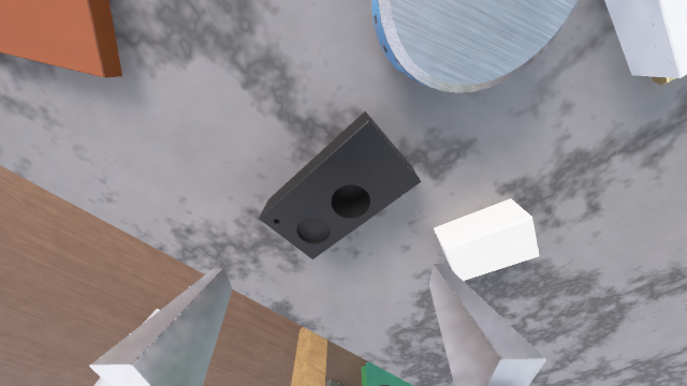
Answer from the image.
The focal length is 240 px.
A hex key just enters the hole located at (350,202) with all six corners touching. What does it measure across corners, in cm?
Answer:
2.5 cm
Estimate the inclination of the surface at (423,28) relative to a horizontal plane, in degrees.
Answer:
0 degrees
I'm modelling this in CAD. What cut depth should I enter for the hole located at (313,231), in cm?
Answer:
0.4 cm
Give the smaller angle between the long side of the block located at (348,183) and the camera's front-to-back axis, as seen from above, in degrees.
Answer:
47 degrees
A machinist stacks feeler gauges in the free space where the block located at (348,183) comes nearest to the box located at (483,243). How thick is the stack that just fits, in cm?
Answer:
5.7 cm
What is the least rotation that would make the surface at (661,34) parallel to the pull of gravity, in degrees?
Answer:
0 degrees
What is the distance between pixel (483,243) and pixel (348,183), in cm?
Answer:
10.8 cm
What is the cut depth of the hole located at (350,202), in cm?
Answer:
2.1 cm
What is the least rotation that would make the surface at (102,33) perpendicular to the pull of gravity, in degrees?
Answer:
90 degrees
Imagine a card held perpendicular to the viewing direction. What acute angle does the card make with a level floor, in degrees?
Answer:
29 degrees
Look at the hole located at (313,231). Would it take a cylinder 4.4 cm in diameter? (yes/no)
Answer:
no
